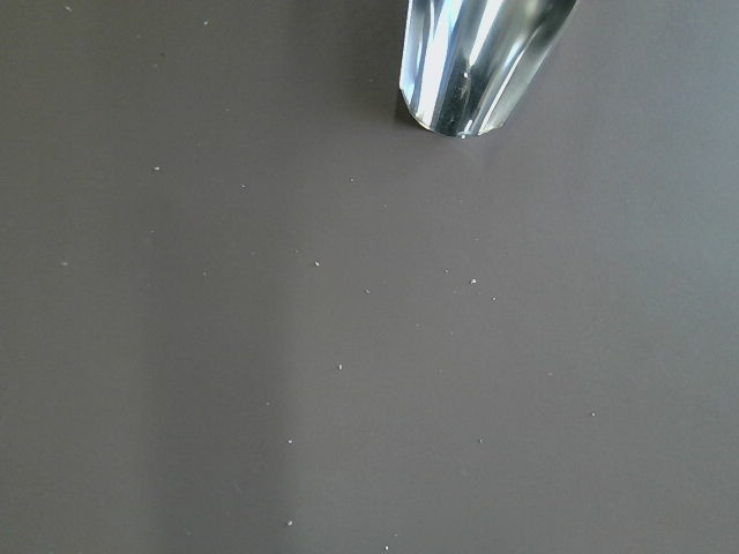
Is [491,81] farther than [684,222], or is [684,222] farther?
[684,222]

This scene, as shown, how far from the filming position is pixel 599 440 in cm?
35.9

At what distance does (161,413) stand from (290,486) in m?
0.098

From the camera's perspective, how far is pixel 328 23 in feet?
1.103

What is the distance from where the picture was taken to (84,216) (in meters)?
0.340

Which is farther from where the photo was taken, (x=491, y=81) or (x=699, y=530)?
(x=699, y=530)

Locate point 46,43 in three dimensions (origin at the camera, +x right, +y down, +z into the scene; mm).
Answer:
(-203, -145, 333)

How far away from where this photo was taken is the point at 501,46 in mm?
316

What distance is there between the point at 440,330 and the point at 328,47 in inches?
7.67

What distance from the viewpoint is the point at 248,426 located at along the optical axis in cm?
35.3

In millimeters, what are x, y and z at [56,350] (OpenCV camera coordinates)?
(-204, 49, 346)

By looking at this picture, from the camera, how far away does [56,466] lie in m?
0.351

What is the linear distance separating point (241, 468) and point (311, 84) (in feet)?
0.833

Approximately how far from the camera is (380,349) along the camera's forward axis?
0.351 meters

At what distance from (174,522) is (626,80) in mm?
414

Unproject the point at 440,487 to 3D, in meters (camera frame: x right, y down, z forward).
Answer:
(0.047, 0.143, 0.359)

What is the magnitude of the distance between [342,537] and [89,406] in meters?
0.188

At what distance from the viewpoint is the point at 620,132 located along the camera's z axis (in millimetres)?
345

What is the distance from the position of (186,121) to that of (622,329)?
31.4 centimetres

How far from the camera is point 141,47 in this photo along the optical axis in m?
0.334
